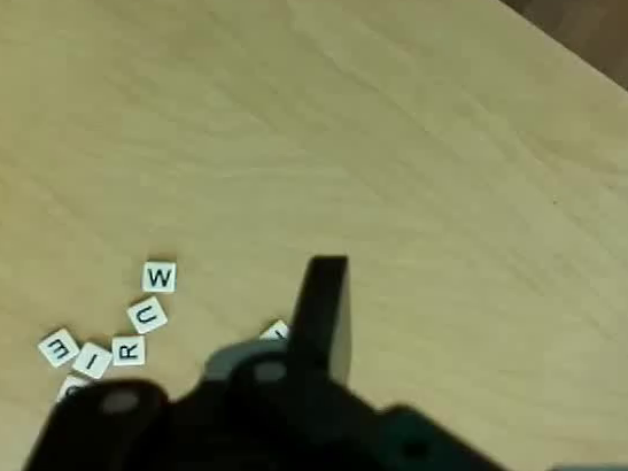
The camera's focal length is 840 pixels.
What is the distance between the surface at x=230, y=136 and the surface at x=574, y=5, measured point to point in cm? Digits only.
95.9
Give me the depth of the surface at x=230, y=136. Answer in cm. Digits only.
53.5
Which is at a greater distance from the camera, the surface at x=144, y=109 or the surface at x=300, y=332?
surface at x=144, y=109
